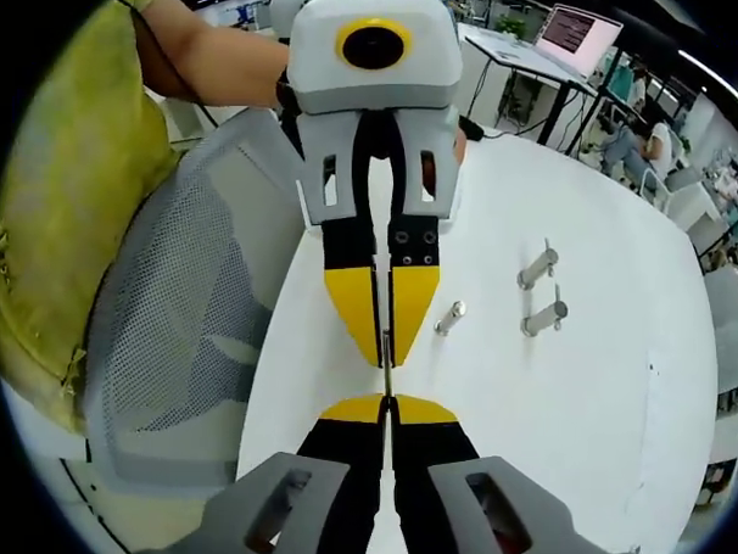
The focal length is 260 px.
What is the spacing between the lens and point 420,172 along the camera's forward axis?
0.112 m

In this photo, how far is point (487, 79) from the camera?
1.148m

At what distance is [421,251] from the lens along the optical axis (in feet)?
0.360

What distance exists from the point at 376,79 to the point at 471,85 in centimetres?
180.2

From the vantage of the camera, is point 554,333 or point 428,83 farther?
point 554,333

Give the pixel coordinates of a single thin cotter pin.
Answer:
(387, 373)

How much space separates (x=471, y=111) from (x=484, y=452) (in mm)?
1887

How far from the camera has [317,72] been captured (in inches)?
3.21

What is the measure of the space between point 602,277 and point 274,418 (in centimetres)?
49.6

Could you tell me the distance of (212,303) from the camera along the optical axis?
0.768 feet

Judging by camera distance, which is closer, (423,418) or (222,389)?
(423,418)

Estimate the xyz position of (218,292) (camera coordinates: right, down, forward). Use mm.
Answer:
(-160, 16, 242)

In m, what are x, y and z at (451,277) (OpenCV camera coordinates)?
(0.096, 0.000, 0.292)

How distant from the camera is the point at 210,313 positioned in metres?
0.231

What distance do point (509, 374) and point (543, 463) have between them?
0.125 meters

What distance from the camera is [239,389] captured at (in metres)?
0.259

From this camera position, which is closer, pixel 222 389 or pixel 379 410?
pixel 379 410

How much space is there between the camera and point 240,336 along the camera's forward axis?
269 millimetres
